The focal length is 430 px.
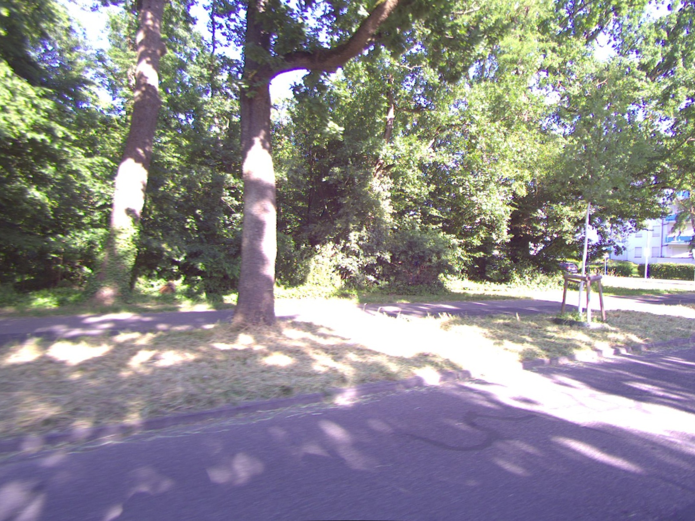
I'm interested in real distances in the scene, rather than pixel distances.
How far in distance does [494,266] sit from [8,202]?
2002 centimetres

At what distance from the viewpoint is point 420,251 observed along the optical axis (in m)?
16.4

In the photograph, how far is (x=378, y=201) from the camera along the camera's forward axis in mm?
17108

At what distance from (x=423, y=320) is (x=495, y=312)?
2524mm

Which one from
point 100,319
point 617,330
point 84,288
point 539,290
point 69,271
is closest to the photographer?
point 100,319

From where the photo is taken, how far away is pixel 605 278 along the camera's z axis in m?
26.5

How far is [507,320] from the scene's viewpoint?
8792 mm

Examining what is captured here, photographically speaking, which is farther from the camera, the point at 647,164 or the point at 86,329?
the point at 647,164

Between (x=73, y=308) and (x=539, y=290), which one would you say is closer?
(x=73, y=308)

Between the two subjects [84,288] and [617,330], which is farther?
[84,288]

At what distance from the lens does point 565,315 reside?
9.46 m

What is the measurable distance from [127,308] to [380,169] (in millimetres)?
12069

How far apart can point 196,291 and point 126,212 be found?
116 inches

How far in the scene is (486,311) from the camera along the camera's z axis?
10122mm

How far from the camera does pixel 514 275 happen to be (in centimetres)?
2035

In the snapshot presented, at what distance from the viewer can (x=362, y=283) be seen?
16.4m

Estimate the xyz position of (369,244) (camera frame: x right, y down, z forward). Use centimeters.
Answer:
(82, -57, 1594)

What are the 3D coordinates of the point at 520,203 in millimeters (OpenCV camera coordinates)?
(10108, -3195, 24836)

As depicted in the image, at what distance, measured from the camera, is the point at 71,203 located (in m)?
13.0

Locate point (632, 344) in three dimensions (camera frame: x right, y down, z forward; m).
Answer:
(5.40, 1.53, 8.00)

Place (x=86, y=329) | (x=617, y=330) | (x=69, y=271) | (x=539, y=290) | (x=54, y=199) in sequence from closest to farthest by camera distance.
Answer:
(x=86, y=329) → (x=617, y=330) → (x=54, y=199) → (x=69, y=271) → (x=539, y=290)

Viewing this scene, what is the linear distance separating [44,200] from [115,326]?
6.00 metres

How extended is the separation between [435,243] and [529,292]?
4.21 meters
